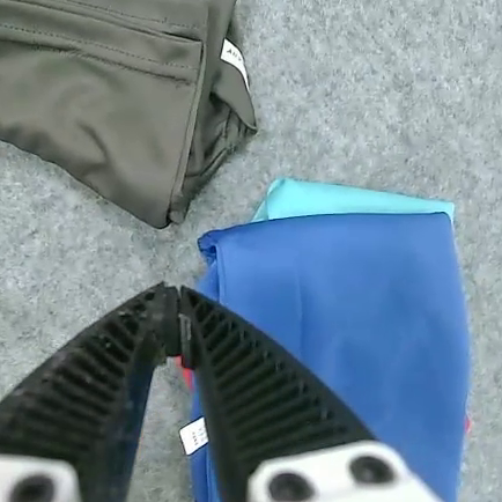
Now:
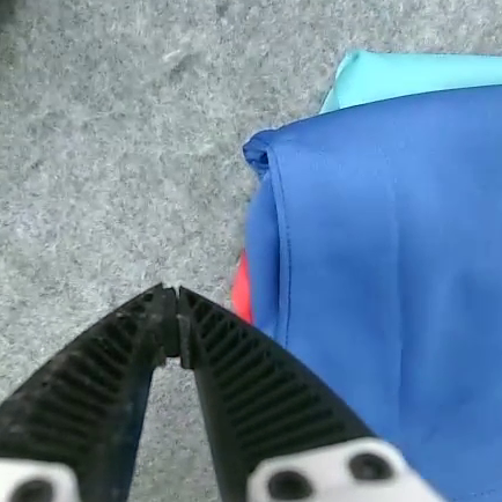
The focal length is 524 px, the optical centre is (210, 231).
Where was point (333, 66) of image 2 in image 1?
[266, 184]
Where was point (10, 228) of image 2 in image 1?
[2, 280]
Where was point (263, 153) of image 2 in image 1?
[212, 246]
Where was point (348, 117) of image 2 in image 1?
[275, 227]
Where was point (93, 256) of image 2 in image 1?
[66, 309]
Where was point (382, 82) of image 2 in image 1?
[299, 202]
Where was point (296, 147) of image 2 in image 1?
[237, 245]
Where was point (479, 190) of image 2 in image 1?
[360, 286]
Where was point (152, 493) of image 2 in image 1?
out of view
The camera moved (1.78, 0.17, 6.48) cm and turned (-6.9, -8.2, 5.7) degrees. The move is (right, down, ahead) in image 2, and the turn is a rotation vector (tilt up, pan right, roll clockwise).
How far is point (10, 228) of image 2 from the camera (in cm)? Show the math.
Match in image 1: (2, 280)
Lens distortion: small
With the camera's turn undone = (2, 280) rotated by (6.9, 8.2, -5.7) degrees = (88, 232)
Shift in x = 88 - 10 = 78 px
Pixels from centre = 88 - 210 = -122 px
Depth = (focal length * move right - pixels from centre * move ahead) / shift = (524 * 1.78 - (-122) * 6.48) / 78 = (932.72 - (-790.56)) / 78 = 1723.28 / 78 = 22.1 cm
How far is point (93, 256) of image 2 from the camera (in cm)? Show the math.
Match in image 1: (66, 309)
Lens distortion: small
With the camera's turn undone = (66, 309) rotated by (6.9, 8.2, -5.7) degrees = (150, 254)
Shift in x = 150 - 93 = 57 px
Pixels from centre = 150 - 210 = -60 px
Depth = (focal length * move right - pixels from centre * move ahead) / shift = (524 * 1.78 - (-60) * 6.48) / 57 = (932.72 - (-388.8)) / 57 = 1321.52 / 57 = 23.2 cm
